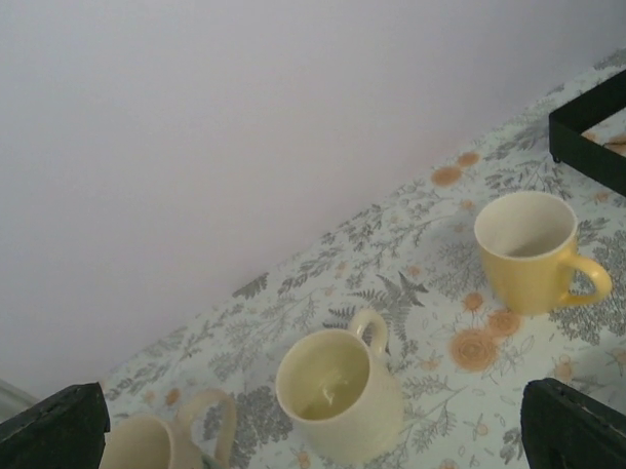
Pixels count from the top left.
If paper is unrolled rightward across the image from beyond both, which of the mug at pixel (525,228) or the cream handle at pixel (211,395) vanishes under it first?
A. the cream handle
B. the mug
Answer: A.
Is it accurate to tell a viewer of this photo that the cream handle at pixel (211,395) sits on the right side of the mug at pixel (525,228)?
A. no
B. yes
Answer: A.
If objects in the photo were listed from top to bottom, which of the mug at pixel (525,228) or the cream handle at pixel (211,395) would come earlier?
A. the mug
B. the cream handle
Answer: A.
